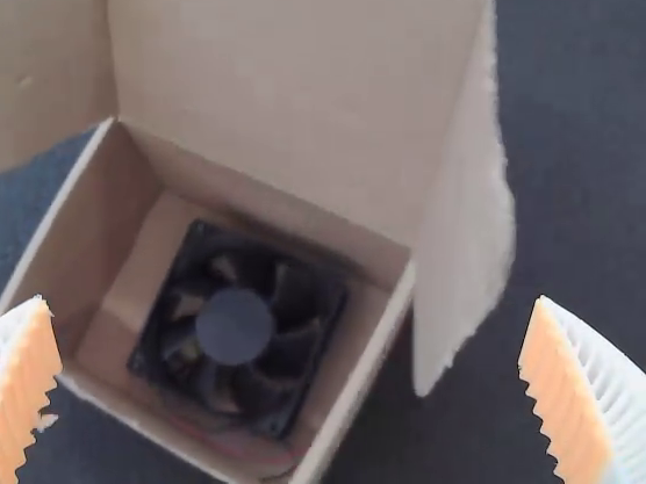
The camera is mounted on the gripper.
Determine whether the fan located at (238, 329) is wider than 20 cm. No.
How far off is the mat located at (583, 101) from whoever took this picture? ~38.5 cm.
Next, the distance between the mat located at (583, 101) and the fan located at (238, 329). ~27.2 cm.
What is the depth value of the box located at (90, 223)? ~33.5 cm.
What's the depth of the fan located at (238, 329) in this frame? ~33.2 cm.
